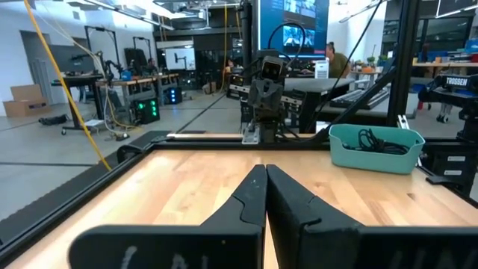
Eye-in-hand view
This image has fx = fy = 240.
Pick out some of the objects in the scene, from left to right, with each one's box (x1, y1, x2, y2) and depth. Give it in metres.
1. cardboard box: [3, 84, 51, 117], 5.346 m
2. black computer tower: [131, 97, 160, 124], 4.761 m
3. black computer tower: [164, 87, 182, 105], 6.102 m
4. white monitor: [165, 48, 196, 70], 5.686 m
5. cardboard box: [202, 81, 217, 94], 6.093 m
6. large display screen: [258, 0, 329, 58], 1.269 m
7. teal plastic bin: [329, 124, 425, 174], 0.681 m
8. black keyboard: [330, 90, 389, 110], 0.970 m
9. black coiled cable: [353, 129, 409, 155], 0.618 m
10. green potted plant: [353, 60, 363, 70], 5.053 m

